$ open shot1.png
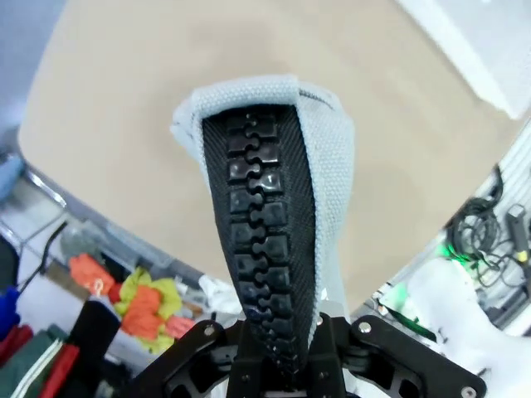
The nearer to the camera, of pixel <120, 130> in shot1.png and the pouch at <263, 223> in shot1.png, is the pouch at <263, 223> in shot1.png.
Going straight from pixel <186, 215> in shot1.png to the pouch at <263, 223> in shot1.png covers 0.327 m.
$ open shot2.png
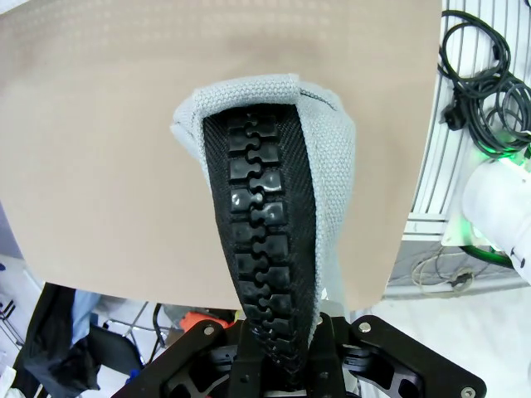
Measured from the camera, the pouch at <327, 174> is 0.077 m away.
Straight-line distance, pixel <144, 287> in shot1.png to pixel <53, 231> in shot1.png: 0.643 m.
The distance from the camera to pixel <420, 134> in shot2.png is 0.283 m.
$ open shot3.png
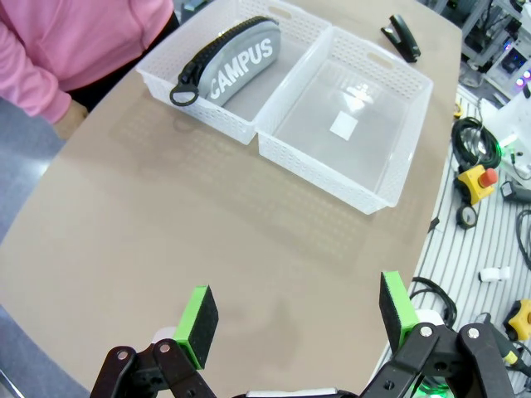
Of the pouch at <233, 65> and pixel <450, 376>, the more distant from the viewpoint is the pouch at <233, 65>.
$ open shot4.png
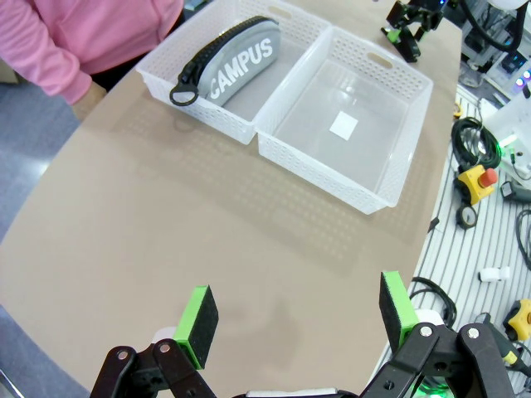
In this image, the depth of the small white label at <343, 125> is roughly 0.489 m.
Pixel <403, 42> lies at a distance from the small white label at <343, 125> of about 0.301 m.
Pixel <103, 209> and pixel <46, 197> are 0.115 m apart.
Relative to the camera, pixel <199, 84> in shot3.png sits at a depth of 0.403 m.
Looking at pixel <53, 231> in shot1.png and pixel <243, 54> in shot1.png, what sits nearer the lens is pixel <243, 54> in shot1.png.
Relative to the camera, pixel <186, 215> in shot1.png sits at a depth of 0.382 m.
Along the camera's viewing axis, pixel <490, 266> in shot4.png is 0.581 m out.
